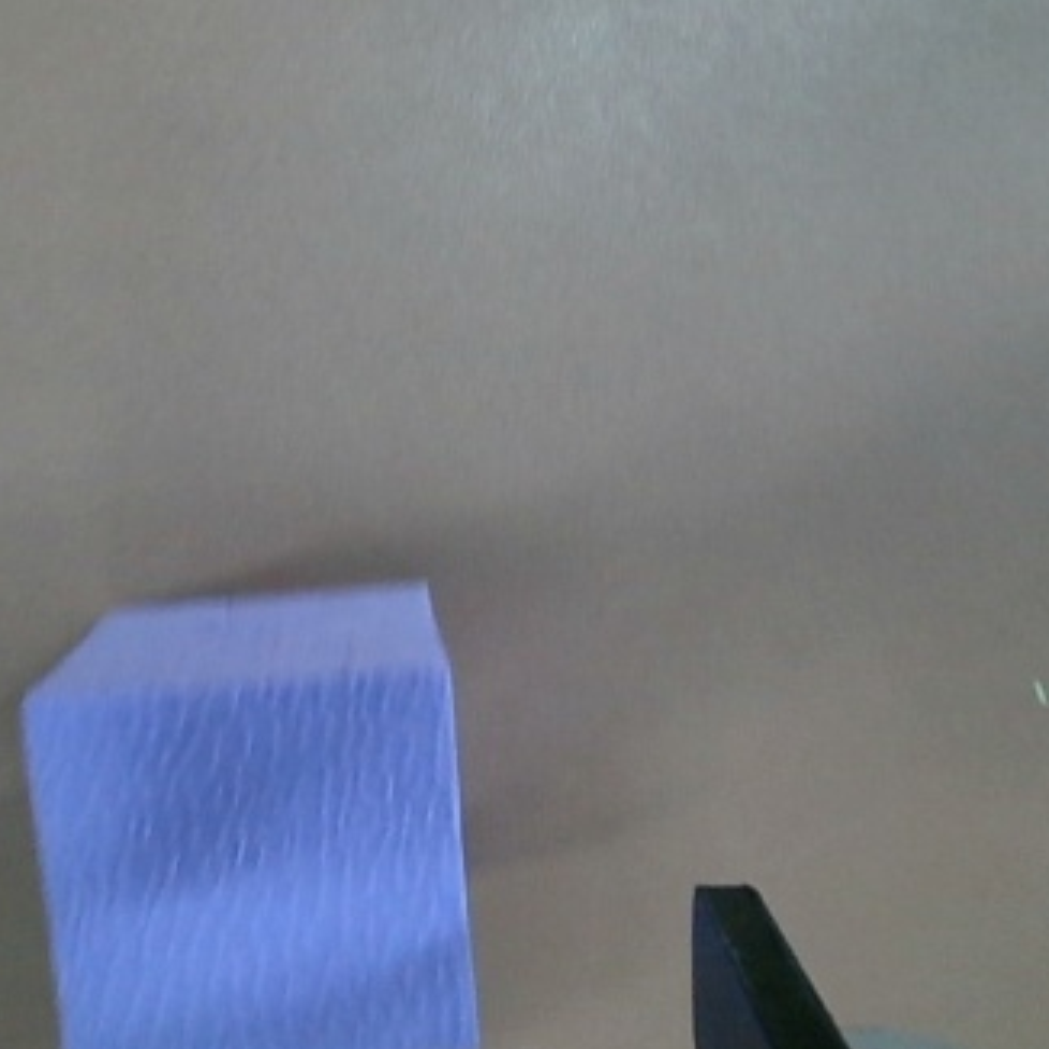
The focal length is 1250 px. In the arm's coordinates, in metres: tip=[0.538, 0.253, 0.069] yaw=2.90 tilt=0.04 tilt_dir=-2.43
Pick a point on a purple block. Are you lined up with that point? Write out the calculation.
Purple block: pixel (242, 757)
Spot straight below the gripper: (330, 877)
Gap right in the image ≈ -0.012 m
Gap up in the image ≈ 0.018 m
Image right, in the arm's axes = (cos(yaw), sin(yaw)) = (cos(2.90), sin(2.90)) = (-0.971, 0.239)
Image up, in the arm's axes = (-sin(yaw), cos(yaw)) = (-0.239, -0.971)
Move = gap right × image right + gap up × image up = -0.012 × (-0.971, 0.239) + 0.018 × (-0.239, -0.971) = (0.007, -0.020) m
Target = tip + move = (0.538, 0.253) + (0.007, -0.020) = (0.545, 0.233) m
Length of the move = √(0.007² + (-0.020)²) = 0.021 m
Lined up (within 0.02 m)? 0.021 ≥ 0.02, so no
